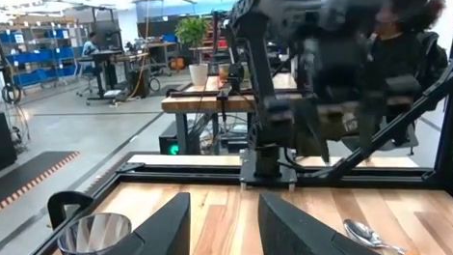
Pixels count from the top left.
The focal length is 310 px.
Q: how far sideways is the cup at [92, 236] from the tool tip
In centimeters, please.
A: left 15.6cm
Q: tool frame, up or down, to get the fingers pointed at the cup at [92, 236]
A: down
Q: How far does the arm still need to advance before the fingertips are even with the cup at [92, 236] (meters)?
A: 0.258m
